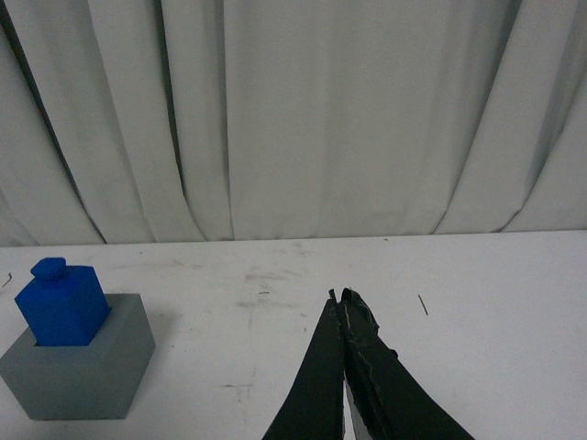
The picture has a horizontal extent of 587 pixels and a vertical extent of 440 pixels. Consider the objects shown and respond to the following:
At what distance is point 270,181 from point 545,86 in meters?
0.381

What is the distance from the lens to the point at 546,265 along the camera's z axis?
1.808ft

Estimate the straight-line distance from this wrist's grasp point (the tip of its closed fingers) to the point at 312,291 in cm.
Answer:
41.2

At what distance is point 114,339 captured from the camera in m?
0.327

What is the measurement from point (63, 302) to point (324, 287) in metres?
0.318

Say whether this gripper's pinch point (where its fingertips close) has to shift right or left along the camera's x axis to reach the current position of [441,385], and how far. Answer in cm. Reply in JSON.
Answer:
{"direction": "right", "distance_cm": 14.6}

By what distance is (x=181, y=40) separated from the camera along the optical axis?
16.04 inches

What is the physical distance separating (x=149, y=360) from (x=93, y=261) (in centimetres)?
24.3

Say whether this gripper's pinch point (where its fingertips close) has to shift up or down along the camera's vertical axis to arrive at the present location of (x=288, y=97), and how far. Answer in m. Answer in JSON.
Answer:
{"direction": "up", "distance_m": 0.183}

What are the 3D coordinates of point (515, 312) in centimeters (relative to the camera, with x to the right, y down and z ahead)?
(28.6, 11.4, 46.8)

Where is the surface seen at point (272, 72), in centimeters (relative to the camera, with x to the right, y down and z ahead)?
(-2.6, -18.4, 44.2)

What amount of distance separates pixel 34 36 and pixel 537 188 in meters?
0.705

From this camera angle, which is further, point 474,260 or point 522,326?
point 474,260

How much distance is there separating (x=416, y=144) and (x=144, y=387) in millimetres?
454

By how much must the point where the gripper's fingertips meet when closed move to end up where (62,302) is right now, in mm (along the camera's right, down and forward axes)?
(-197, 42, 195)

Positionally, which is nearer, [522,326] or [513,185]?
[522,326]

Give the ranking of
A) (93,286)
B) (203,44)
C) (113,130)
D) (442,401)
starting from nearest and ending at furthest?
(93,286)
(442,401)
(203,44)
(113,130)

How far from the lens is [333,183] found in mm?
547

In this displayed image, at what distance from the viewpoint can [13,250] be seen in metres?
0.597

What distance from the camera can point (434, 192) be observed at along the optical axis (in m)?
0.570

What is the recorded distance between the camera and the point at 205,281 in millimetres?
524

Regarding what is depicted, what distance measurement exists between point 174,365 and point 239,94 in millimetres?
326

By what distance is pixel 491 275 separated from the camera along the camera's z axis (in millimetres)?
533

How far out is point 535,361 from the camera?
0.400m

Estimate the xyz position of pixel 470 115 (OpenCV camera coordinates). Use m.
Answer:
(0.242, -0.150, 0.497)

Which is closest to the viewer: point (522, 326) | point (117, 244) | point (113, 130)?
point (522, 326)

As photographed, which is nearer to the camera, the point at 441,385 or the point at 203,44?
the point at 441,385
